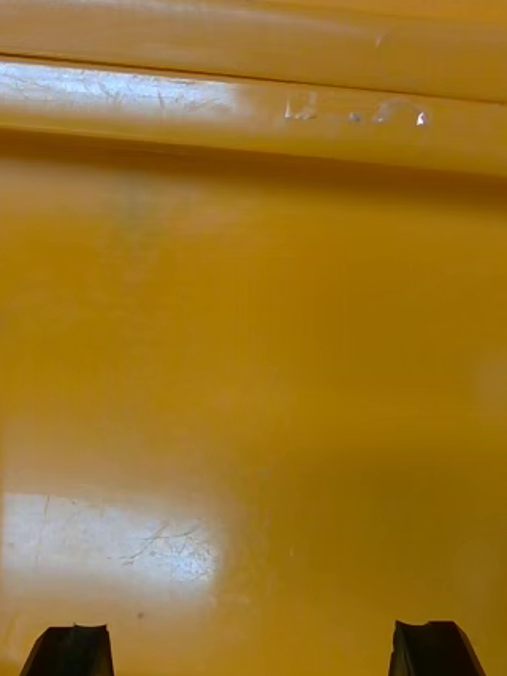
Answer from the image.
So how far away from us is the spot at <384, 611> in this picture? About 25.8 centimeters
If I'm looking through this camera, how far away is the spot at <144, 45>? About 13.5 centimeters
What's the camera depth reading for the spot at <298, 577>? About 25.3 centimeters
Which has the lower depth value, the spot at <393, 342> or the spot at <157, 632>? The spot at <393, 342>
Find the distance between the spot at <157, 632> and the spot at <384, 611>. About 9.7 centimeters
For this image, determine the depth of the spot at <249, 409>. About 23.1 centimeters
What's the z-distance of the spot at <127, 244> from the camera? About 21.2 centimeters
